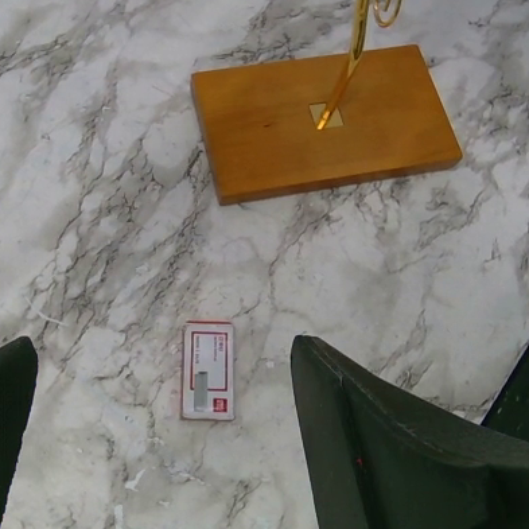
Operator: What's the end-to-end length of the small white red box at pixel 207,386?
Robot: 3 inches
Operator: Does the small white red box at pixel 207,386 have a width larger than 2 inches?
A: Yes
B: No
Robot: B
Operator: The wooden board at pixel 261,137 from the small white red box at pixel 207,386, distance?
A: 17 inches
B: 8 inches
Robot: B
